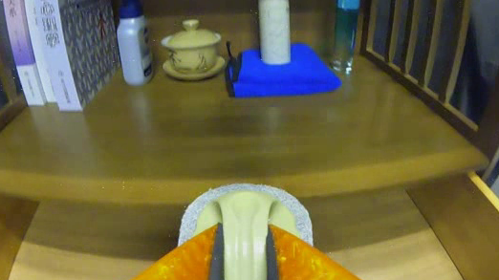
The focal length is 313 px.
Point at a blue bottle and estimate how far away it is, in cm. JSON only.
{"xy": [347, 22], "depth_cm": 43.6}
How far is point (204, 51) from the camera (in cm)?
41.1
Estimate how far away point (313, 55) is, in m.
0.484
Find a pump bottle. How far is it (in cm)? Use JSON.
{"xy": [275, 12], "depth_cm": 43.1}
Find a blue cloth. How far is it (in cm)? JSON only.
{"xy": [282, 75], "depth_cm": 40.6}
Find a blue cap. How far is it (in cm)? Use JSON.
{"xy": [132, 6], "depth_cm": 38.0}
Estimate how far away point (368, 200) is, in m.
0.357
